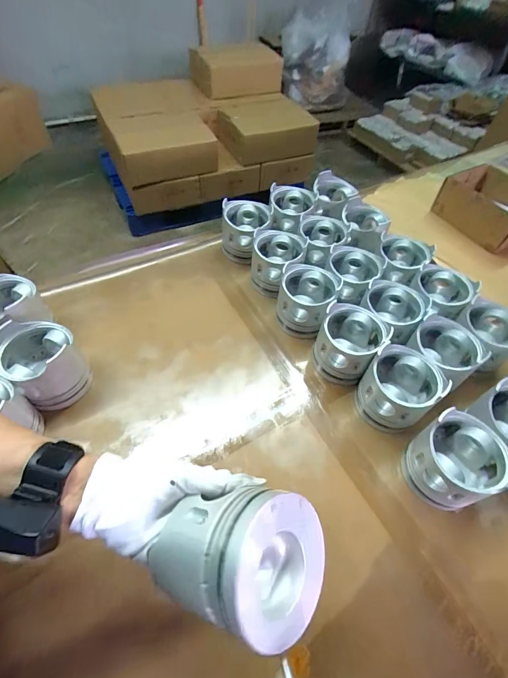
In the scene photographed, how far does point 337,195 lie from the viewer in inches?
33.02

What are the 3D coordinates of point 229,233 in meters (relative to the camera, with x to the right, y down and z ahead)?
(-0.053, -0.226, 0.737)

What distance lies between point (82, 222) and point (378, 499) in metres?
2.404

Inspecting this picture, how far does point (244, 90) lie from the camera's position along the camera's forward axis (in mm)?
2105

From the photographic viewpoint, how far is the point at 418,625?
0.397 m

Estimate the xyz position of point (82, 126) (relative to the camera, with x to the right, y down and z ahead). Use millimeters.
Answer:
(-1146, -1417, 2289)

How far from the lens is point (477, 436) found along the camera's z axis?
463 millimetres

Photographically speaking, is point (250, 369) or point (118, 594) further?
point (250, 369)

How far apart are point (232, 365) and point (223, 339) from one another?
0.068m

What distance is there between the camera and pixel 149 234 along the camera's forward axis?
85.60 inches

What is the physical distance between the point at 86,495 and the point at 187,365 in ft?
1.143

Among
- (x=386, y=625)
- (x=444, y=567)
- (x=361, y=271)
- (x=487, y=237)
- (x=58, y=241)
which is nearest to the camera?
(x=386, y=625)

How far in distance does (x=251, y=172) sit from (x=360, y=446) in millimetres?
2032

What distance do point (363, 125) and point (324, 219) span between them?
7.218 ft

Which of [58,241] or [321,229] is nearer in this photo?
[321,229]

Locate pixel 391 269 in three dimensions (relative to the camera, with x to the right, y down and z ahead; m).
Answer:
(0.268, -0.134, 0.667)

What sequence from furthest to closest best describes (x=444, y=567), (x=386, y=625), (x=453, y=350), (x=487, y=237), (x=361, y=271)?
(x=487, y=237)
(x=361, y=271)
(x=453, y=350)
(x=444, y=567)
(x=386, y=625)

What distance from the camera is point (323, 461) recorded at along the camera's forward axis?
503 mm

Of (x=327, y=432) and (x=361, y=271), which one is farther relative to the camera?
(x=361, y=271)

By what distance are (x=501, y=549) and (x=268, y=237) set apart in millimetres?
629

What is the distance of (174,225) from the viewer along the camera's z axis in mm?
2105

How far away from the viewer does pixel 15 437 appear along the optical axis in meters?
0.307

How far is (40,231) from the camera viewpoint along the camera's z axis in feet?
7.437
